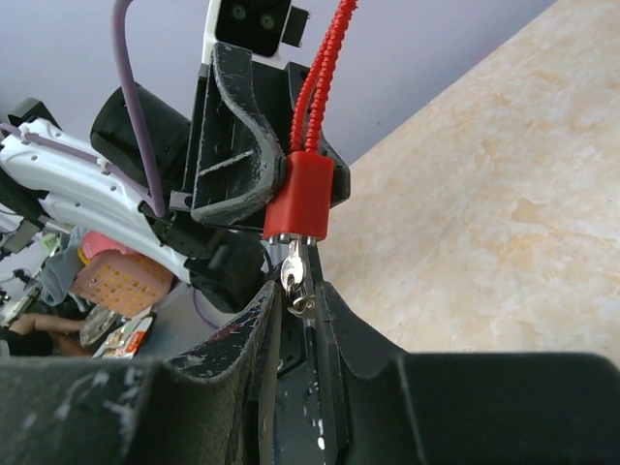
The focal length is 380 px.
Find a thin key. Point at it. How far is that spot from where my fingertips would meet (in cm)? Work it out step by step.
Where the fingertips would meet: pixel (300, 287), depth ≈ 14.9 cm
Thin key: pixel (292, 275), depth ≈ 14.5 cm
Ahead = object depth − fingertip depth = 14.5 − 14.9 = -0.4 cm
Right of the fingertips ≈ -0.3 cm
Down from the fingertips ≈ -0.5 cm
Distance = √(ahead² + right² + down²) = √((-0.4)² + (-0.3)² + (-0.5)²) = 0.7 cm
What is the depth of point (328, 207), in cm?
13.9
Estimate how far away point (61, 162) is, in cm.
38.7
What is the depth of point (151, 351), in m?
0.749
